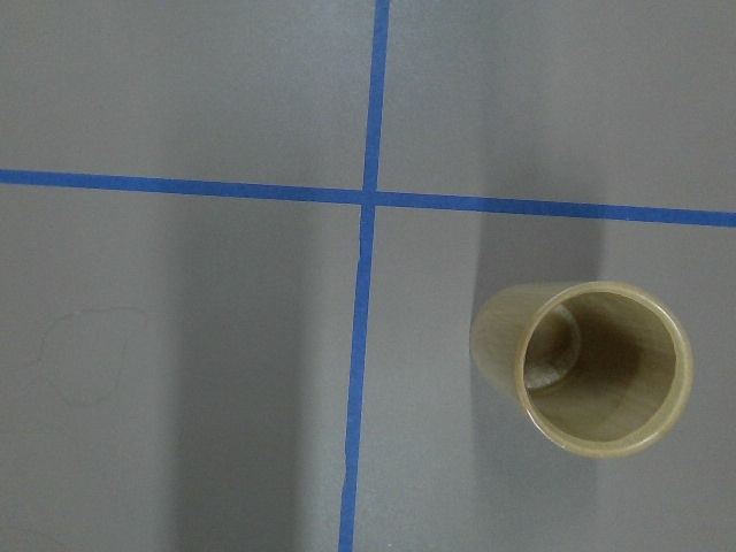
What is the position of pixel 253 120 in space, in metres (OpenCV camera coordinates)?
(-0.082, -0.110, 0.378)

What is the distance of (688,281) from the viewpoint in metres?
0.374

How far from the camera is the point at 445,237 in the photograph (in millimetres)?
377

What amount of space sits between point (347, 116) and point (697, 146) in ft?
0.810

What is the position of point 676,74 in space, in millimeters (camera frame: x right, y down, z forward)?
(216, -141, 373)

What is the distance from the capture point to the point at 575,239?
376 mm

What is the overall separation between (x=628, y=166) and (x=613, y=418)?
0.596ft

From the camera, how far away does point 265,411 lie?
0.381 metres

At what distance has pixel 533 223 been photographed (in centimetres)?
37.6

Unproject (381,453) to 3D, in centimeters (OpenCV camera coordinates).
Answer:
(0.8, 12.8, 38.0)

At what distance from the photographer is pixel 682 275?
1.227ft

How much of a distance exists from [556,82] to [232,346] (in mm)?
296

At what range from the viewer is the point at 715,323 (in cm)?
37.4

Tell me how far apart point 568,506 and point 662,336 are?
16.6 cm

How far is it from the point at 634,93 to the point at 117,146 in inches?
14.49

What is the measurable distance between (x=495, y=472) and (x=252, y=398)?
181mm

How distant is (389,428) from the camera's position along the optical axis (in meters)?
0.380

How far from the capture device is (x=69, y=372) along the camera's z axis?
15.10 inches
